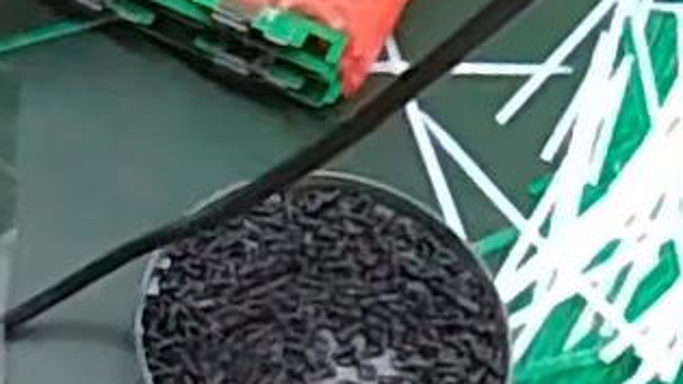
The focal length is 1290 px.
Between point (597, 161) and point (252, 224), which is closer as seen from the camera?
point (252, 224)

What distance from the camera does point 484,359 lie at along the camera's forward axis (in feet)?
1.318

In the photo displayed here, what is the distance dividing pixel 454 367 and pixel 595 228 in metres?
0.084

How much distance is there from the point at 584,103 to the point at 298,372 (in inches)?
6.42

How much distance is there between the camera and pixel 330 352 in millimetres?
400

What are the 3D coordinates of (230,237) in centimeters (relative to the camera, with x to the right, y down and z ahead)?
(-3.5, 1.4, 41.0)

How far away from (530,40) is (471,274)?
0.393 ft

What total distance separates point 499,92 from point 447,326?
0.112m

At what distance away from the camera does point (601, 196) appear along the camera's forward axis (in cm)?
46.1

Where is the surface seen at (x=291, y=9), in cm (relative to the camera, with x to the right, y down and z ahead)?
(-1.7, -6.3, 44.4)

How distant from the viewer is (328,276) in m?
0.409

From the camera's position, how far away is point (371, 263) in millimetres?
415

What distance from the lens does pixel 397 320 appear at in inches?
16.03

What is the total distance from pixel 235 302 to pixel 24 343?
0.220 ft

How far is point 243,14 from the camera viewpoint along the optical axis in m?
0.440

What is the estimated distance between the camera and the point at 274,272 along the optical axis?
0.406 m

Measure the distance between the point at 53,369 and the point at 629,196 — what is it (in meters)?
0.207

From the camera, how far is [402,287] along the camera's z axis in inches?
16.24

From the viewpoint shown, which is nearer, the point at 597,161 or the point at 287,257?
the point at 287,257

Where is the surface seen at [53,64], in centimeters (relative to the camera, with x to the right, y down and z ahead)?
(-10.4, -4.6, 45.9)
